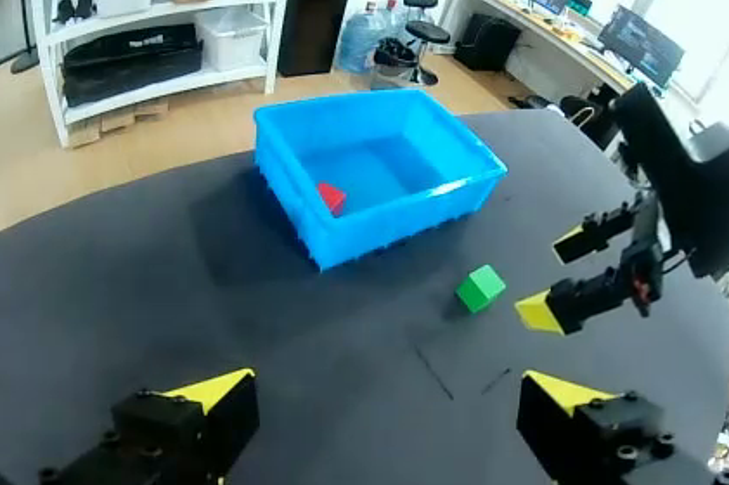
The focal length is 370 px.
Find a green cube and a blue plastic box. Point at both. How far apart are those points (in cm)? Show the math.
Green cube: at (480, 288), depth ≈ 32.2 cm
Blue plastic box: at (388, 215), depth ≈ 30.5 cm
Gap across the image ≈ 10.5 cm
Depth gap = 32.2 − 30.5 = 1.7 cm
Straight-line distance = √(gap across the image² + depth gap²) = √(10.5² + 1.7²) = 10.6 cm
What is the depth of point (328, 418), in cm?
24.0
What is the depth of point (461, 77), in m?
2.550
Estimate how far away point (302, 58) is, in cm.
183.1
